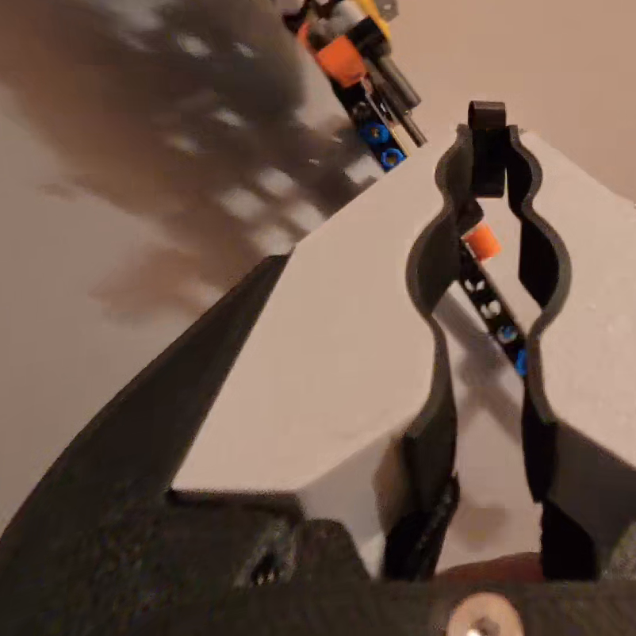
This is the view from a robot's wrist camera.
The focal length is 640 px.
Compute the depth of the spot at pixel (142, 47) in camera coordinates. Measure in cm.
23 cm
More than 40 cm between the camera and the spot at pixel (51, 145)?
nope
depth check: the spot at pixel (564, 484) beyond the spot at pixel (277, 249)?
nope
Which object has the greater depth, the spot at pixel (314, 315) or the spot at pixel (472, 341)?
the spot at pixel (472, 341)
